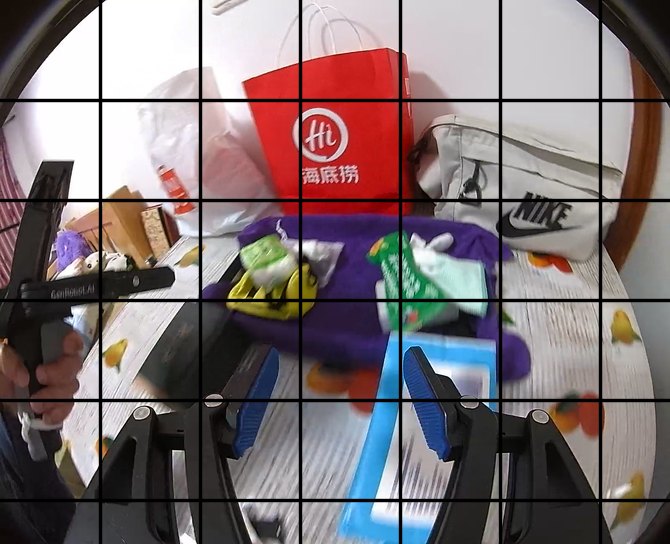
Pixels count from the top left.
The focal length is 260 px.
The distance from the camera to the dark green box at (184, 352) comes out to 21.2 cm.
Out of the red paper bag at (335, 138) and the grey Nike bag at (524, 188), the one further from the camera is the red paper bag.
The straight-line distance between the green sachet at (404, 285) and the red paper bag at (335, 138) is 23.0 cm.
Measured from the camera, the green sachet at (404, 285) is 24.8 cm away.
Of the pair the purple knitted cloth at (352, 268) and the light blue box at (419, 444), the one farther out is the purple knitted cloth.
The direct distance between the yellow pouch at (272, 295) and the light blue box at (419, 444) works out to 22.8 cm.
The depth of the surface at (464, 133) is 27.1 cm.
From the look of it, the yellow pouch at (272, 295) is 30.1 cm from the camera.
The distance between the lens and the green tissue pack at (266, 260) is 29.0 cm.
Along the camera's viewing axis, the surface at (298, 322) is 29.0 cm out.
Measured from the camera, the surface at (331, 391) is 23.3 cm away.
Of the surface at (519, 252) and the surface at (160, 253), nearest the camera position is the surface at (519, 252).
